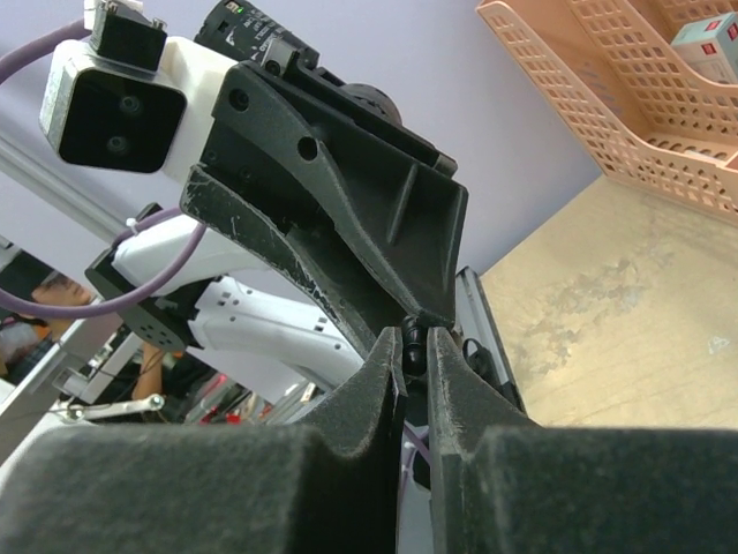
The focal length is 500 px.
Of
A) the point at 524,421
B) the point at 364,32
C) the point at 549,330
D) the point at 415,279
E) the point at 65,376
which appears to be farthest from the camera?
the point at 65,376

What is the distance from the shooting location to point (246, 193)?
0.662 ft

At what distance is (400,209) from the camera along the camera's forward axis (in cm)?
18.1

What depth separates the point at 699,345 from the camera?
0.387 metres

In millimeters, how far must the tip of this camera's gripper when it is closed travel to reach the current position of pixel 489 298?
552

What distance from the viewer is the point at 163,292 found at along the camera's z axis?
0.482 metres

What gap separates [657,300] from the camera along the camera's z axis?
448 millimetres

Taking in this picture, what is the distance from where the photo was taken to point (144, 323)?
507 mm

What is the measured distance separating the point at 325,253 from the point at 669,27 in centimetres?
57.0

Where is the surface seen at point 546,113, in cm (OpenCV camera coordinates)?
(23.1, -21.3, 63.5)

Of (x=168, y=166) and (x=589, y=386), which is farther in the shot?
(x=589, y=386)

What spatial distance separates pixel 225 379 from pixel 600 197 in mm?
1206

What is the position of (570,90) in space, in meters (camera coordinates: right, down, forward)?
(0.211, -0.195, 0.507)

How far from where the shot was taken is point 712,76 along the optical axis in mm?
470

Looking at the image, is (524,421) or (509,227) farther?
(509,227)

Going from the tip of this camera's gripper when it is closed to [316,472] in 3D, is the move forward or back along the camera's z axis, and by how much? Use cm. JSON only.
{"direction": "back", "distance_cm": 11.3}

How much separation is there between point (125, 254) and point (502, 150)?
1.530 ft

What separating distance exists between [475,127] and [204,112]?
50.3 cm

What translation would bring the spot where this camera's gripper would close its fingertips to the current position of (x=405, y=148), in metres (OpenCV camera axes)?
(0.001, -0.070, 0.057)

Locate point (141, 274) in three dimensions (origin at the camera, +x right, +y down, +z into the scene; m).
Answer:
(-0.196, -0.002, 0.456)

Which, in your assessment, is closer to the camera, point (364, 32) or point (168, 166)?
point (168, 166)

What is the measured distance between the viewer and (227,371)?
41.30 inches

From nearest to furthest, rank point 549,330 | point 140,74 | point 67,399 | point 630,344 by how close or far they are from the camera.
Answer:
point 140,74
point 630,344
point 549,330
point 67,399

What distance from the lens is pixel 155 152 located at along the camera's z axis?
21.7cm

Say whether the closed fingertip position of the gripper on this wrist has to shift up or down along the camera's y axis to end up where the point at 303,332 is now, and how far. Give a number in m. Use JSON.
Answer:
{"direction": "down", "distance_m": 0.036}

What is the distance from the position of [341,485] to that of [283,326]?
1.489ft

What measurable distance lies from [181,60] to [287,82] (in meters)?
0.046
